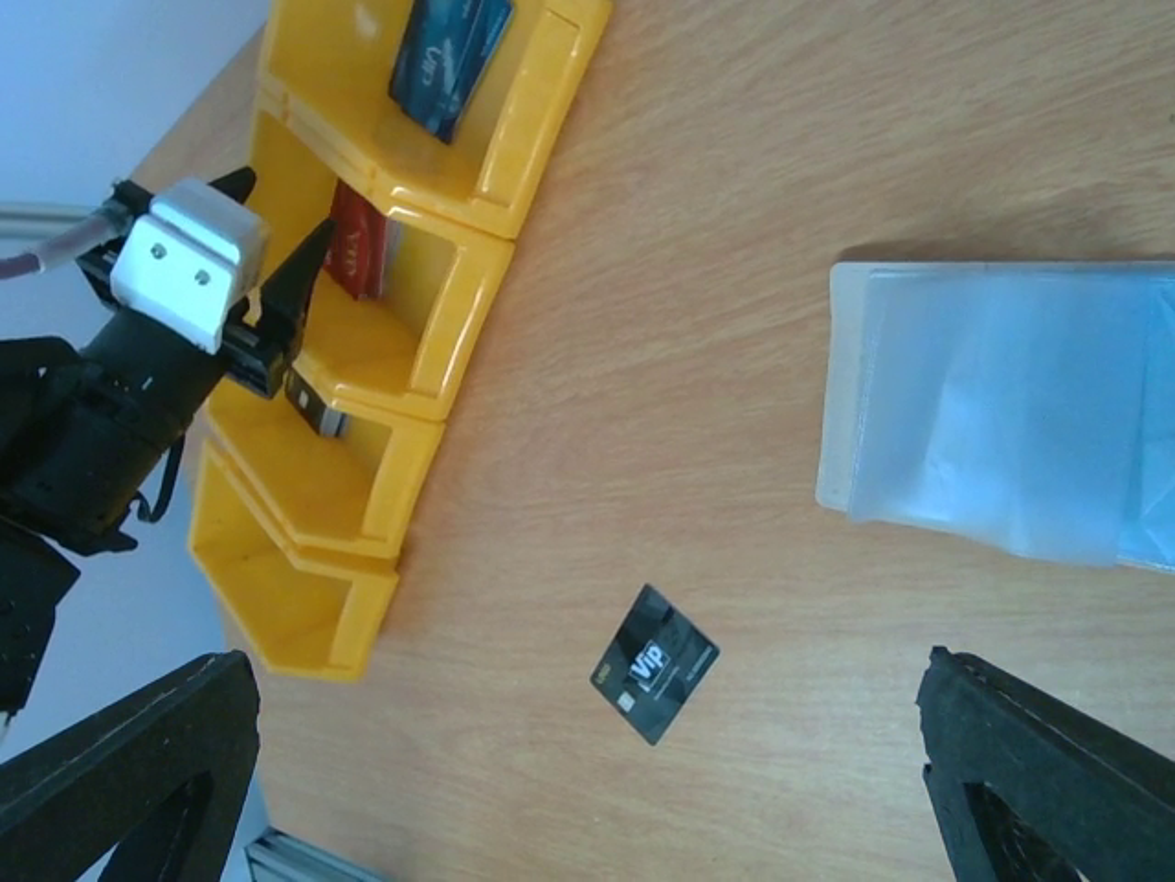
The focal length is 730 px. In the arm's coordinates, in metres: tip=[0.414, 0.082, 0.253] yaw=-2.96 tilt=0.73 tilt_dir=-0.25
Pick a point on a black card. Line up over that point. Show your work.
Black card: at (658, 656)
Going straight down, the gripper lands at: (974, 447)
Offset right in the image ≈ -0.148 m
Offset up in the image ≈ -0.137 m
Image right, in the arm's axes = (cos(yaw), sin(yaw)) = (cos(-2.96), sin(-2.96)) = (-0.984, -0.181)
Image up, in the arm's axes = (-sin(yaw), cos(yaw)) = (0.181, -0.984)
Move = offset right * image right + offset up * image up = -0.148 * (-0.984, -0.181) + (-0.137) * (0.181, -0.984) = (0.121, 0.162) m
Goal = tip + move = (0.414, 0.082) + (0.121, 0.162) = (0.535, 0.244) m
Distance to move = sqrt(0.121^2 + 0.162^2) = 0.202 m
Lined up to begin with (within 0.02 m)? 0.202 >= 0.02, so no
